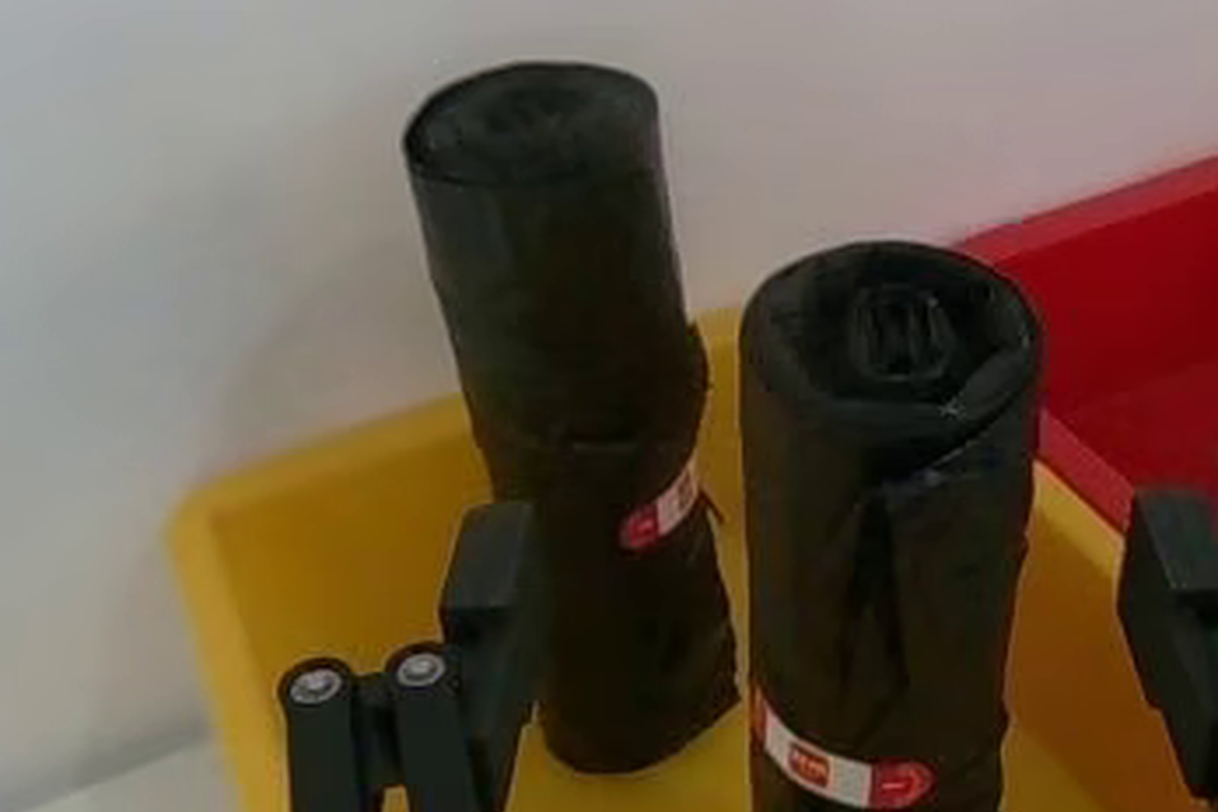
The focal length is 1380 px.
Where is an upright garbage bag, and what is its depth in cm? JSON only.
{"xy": [883, 428], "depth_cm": 17.6}
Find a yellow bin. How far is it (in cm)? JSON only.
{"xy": [239, 554], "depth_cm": 31.6}
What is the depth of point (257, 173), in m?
0.278
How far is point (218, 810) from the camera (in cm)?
32.4
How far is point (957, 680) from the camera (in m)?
0.207
